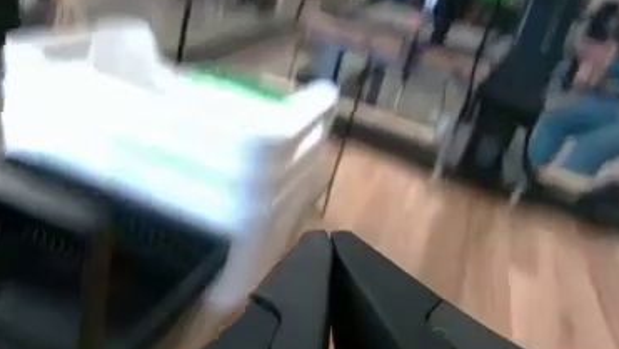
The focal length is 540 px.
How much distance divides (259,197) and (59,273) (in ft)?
0.43

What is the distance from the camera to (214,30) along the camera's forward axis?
11.317 feet

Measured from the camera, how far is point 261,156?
0.941 ft

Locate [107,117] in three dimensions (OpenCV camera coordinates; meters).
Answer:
(-0.112, -0.032, 0.295)

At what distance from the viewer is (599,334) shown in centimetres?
49.7

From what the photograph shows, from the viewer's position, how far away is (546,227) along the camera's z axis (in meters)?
0.68

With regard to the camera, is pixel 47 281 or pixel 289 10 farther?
pixel 289 10

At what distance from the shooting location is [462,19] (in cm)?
174.0

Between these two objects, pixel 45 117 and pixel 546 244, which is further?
pixel 546 244

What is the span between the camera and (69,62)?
0.39 meters

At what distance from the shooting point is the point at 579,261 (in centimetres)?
61.9

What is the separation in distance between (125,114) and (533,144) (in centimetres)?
61.7

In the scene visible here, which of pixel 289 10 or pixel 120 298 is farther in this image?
pixel 289 10

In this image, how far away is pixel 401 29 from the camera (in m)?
1.91

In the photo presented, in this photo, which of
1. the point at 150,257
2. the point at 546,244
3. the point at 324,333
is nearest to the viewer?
the point at 324,333

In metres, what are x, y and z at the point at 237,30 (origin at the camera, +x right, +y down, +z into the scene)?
(-0.479, -0.953, 3.553)

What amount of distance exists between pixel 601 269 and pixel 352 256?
2.034 ft

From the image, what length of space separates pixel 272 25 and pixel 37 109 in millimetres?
3561

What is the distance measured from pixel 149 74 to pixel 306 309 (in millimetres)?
400

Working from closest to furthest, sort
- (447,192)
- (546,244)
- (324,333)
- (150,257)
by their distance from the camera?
1. (324,333)
2. (150,257)
3. (546,244)
4. (447,192)

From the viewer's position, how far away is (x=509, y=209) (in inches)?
27.88

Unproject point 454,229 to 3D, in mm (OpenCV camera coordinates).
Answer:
(164, 62, 622)
